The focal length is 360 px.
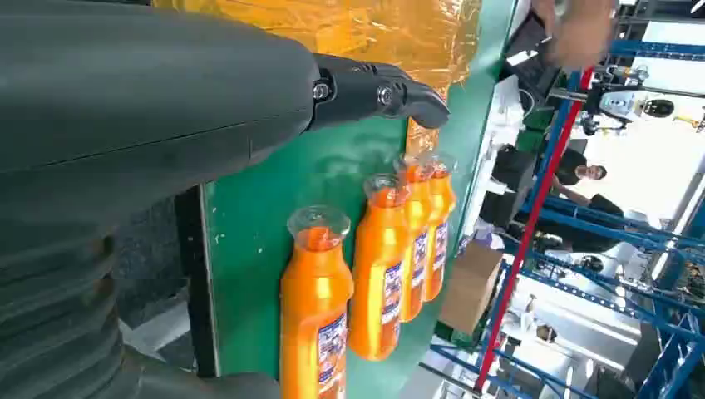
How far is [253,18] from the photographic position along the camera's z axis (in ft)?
0.867
